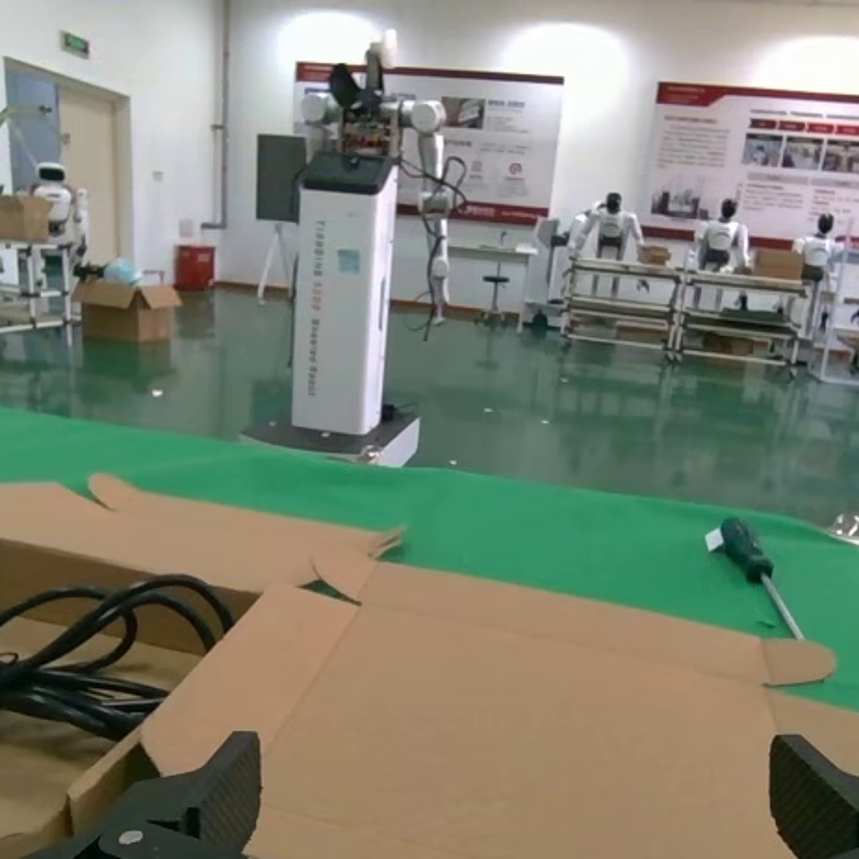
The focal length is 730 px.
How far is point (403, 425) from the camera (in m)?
2.880
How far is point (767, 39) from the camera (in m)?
5.851
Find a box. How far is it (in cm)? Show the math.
Position in the image: (136, 314)
Endpoints: (85, 308), (173, 316)
Apparent size = sqrt((173 - 85)**2 + (316 - 308)**2) = 88 px
True size ~ 61.2 cm
Depth = focal length * true size / apparent size = 730 * 61.2 / 88 = 507.7 cm
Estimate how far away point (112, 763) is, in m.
0.285
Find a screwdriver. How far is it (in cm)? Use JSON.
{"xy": [743, 548], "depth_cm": 65.6}
